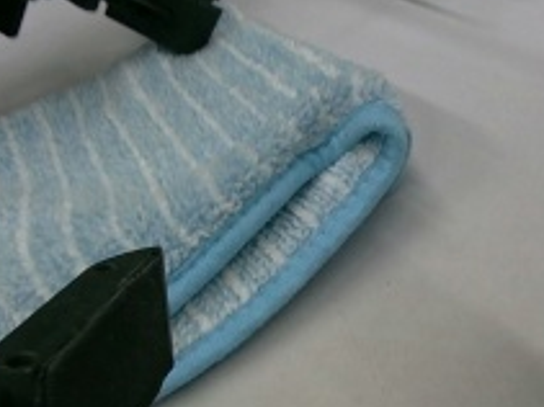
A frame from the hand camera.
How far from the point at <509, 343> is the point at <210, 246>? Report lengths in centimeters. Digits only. 8.6
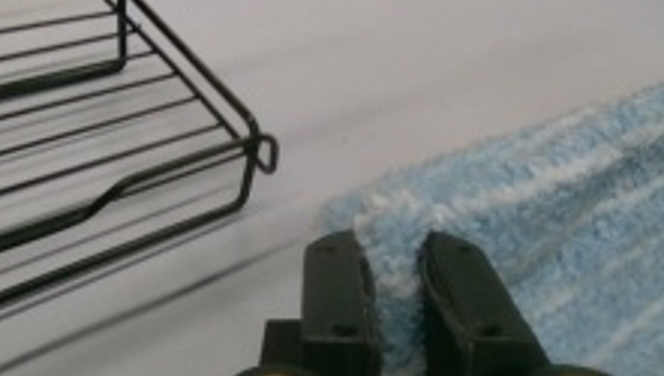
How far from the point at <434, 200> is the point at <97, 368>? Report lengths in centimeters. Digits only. 14.5
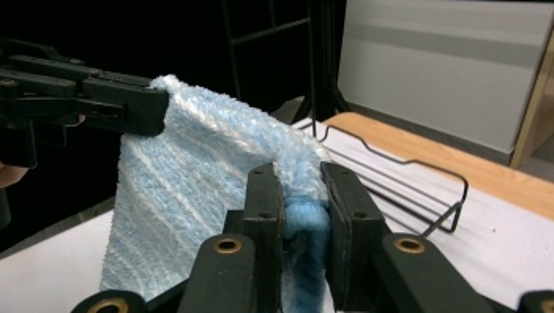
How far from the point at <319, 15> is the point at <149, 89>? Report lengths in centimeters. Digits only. 135.3
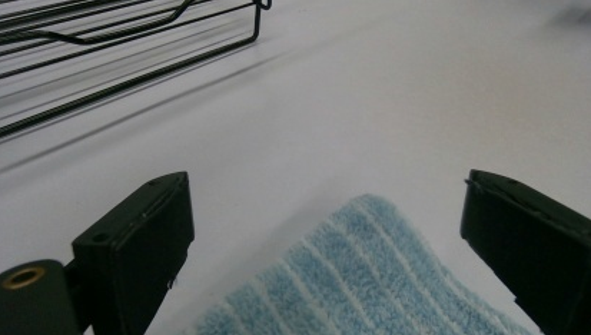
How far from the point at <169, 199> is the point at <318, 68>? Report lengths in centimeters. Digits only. 19.0
